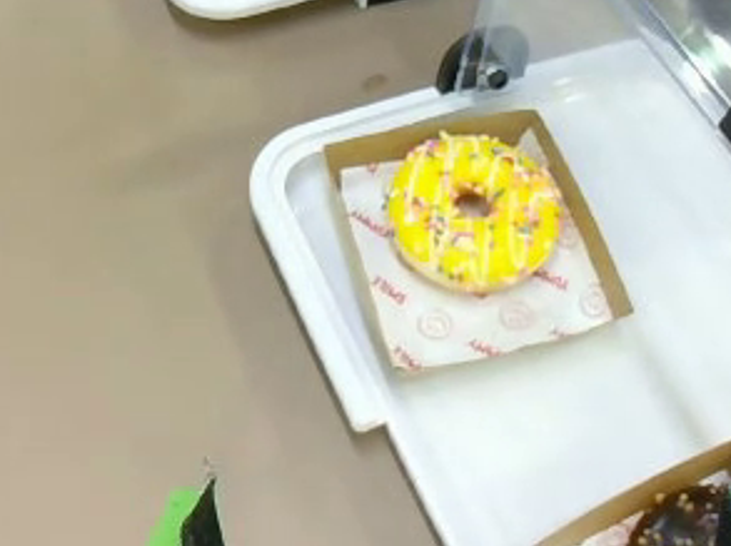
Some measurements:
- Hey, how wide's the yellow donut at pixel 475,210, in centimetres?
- about 9.2 cm
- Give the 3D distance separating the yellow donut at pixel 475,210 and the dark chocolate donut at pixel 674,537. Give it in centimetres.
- about 19.8 cm
